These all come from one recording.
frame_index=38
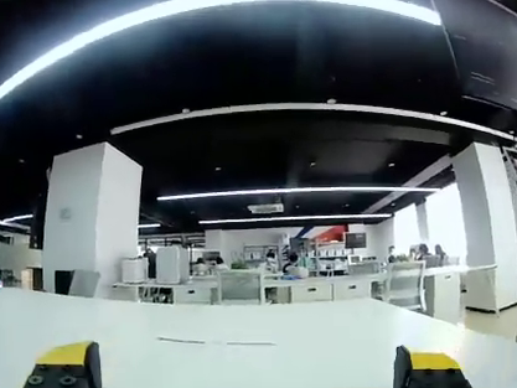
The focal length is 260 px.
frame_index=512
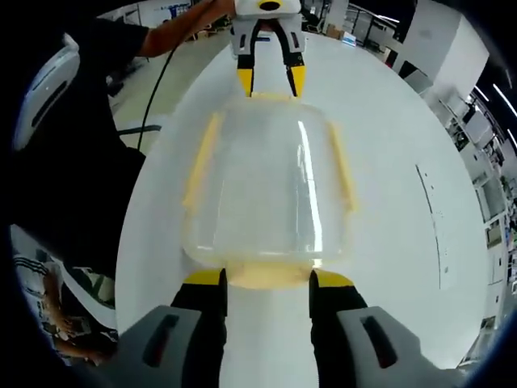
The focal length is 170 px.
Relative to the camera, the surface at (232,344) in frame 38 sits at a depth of 0.52 meters.
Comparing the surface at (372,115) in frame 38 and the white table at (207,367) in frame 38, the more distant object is the surface at (372,115) in frame 38.
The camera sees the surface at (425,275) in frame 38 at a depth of 2.35 meters.
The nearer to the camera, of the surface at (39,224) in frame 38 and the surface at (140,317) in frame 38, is the surface at (140,317) in frame 38.
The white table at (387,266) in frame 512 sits 0.19 meters from the camera.
